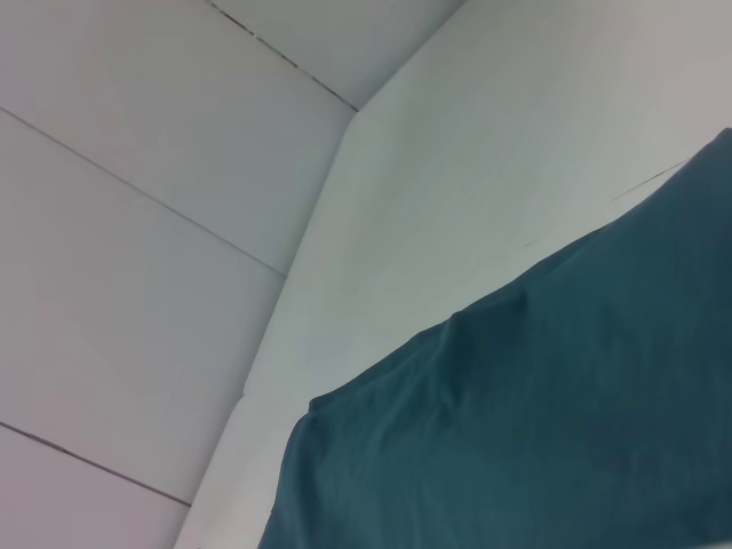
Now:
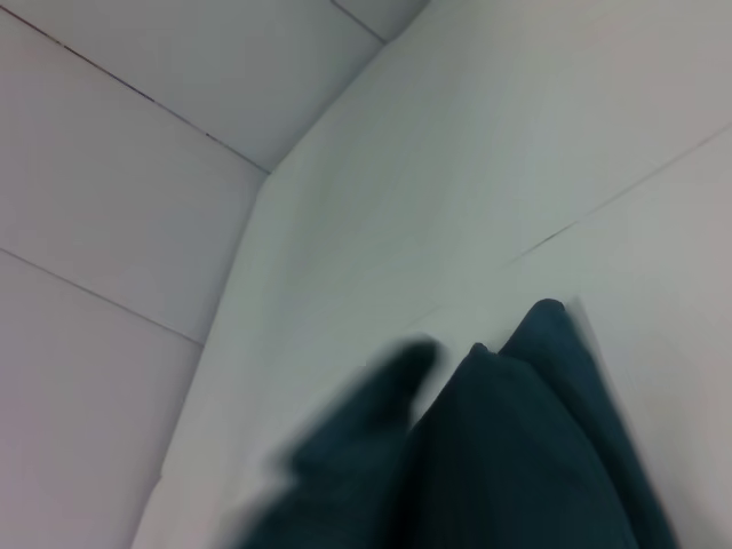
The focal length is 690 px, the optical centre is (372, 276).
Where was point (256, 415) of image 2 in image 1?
[339, 342]
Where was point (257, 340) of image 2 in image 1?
[341, 272]
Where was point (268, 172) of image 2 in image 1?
[356, 109]
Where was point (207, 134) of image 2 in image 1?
[300, 69]
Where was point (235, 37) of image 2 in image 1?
out of view
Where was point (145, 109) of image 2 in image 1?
[242, 41]
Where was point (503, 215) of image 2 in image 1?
[607, 153]
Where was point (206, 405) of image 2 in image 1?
[289, 331]
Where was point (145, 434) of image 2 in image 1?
[230, 354]
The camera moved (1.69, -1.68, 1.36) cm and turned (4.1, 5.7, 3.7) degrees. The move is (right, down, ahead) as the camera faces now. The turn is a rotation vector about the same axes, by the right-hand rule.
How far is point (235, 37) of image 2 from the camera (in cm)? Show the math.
Match in image 1: out of view, so can't triangulate
Estimated depth ≈ 109.7 cm
